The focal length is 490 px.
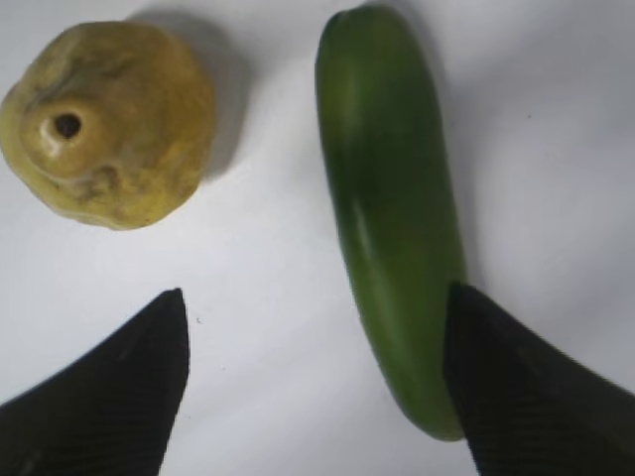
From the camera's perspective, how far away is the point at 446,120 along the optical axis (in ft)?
0.684

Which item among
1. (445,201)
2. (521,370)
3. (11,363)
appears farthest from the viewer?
(11,363)

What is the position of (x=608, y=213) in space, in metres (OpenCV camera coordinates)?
(0.125, -0.003, 0.213)

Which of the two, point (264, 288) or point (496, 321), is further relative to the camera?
point (264, 288)

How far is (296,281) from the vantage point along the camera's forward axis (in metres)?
0.235

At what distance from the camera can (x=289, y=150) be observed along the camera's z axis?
21.9 cm

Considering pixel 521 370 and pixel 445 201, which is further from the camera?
pixel 445 201

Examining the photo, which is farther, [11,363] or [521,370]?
[11,363]

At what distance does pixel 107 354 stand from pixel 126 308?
170 mm

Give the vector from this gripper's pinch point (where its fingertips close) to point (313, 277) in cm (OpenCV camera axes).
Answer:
(-0.2, 0.2, 11.3)

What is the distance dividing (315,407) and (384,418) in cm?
3.6

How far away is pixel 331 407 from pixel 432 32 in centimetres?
18.4

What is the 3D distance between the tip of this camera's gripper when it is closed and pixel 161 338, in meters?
0.037

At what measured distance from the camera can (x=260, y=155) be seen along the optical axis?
221 millimetres

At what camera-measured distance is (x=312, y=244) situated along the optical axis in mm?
230

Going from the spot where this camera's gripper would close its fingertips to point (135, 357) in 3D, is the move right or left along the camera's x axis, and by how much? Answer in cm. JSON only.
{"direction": "left", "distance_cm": 3.2}

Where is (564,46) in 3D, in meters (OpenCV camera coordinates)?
(0.097, -0.069, 0.195)

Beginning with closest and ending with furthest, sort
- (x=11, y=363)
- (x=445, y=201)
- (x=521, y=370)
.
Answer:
1. (x=521, y=370)
2. (x=445, y=201)
3. (x=11, y=363)

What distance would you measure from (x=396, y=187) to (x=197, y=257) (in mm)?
111

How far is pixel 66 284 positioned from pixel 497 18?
231mm

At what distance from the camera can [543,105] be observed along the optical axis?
203 millimetres

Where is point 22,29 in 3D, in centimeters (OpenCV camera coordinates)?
(-13.0, -8.4, 21.4)

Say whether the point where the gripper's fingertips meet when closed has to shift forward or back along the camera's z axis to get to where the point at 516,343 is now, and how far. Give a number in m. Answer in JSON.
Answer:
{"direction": "back", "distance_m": 0.031}

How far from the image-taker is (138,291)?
9.55 inches

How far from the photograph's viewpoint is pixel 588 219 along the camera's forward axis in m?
0.214

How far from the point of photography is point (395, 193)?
17.3 cm
